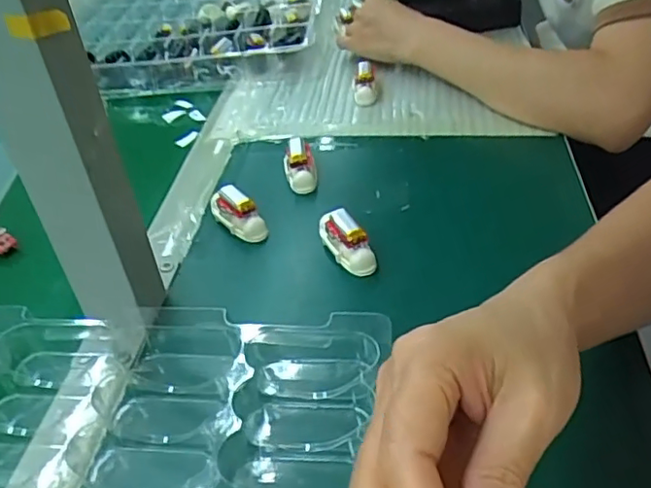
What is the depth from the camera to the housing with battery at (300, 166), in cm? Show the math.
Edge pixels: (292, 137), (306, 195)
True span across the line of sight ≈ 4.9 cm
Span in pixels = √((306 - 292)² + (195 - 137)²) = 60 px
Focal length ≈ 600 px
Distance = focal length · true span / span in pixels = 600 · 4.9 / 60 = 49.0 cm
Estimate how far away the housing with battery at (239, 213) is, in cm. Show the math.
Edge pixels: (215, 192), (266, 238)
True span across the line of sight ≈ 5.2 cm
Span in pixels = √((266 - 215)² + (238 - 192)²) = 69 px
Distance = focal length · true span / span in pixels = 600 · 5.2 / 69 = 45.2 cm
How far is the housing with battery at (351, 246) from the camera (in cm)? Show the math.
Edge pixels: (326, 213), (372, 274)
True span across the line of sight ≈ 5.4 cm
Span in pixels = √((372 - 326)² + (274 - 213)²) = 76 px
Distance = focal length · true span / span in pixels = 600 · 5.4 / 76 = 42.6 cm
